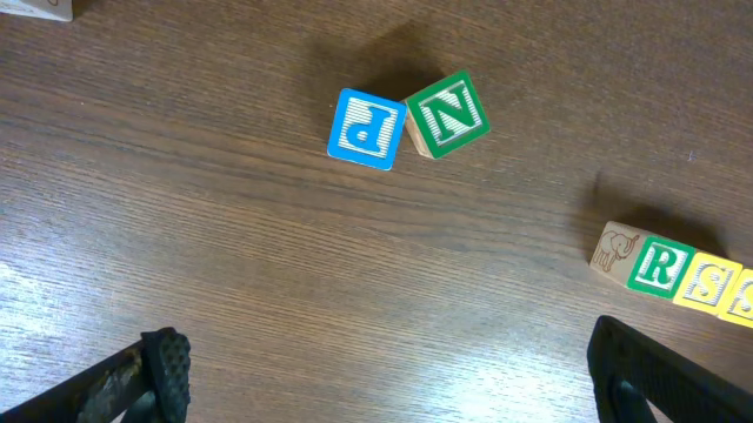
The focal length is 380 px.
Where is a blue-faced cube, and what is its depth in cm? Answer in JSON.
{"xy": [370, 116], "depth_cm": 16.8}
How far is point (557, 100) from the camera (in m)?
0.205
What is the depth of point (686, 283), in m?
0.202
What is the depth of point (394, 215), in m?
0.210
